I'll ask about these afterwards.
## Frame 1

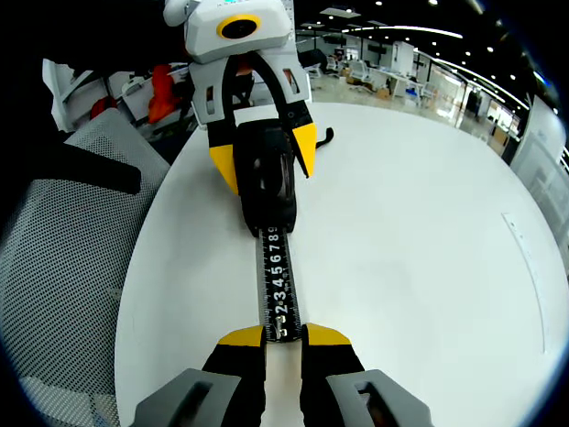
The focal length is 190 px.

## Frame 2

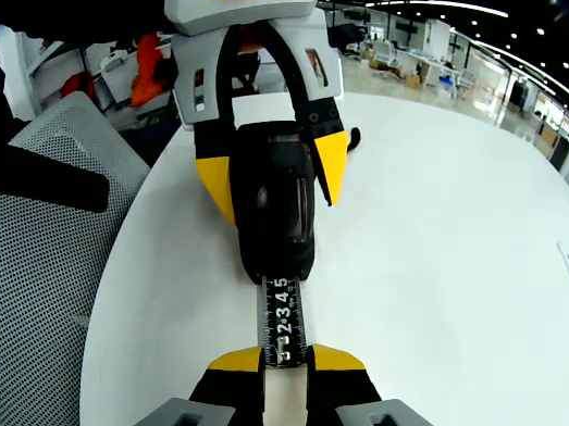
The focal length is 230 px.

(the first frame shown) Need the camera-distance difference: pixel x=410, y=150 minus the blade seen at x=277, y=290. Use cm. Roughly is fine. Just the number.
16
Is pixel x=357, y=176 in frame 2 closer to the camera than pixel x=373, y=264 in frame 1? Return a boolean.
false
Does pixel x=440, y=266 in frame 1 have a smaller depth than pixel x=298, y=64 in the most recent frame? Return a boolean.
false
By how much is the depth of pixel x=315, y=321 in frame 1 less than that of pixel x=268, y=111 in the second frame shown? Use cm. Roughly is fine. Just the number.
26
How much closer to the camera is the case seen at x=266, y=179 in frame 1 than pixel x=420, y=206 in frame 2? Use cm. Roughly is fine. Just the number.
6
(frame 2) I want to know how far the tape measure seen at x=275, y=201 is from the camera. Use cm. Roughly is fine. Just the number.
12
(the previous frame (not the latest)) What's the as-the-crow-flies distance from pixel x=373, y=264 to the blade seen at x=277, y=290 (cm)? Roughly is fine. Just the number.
9
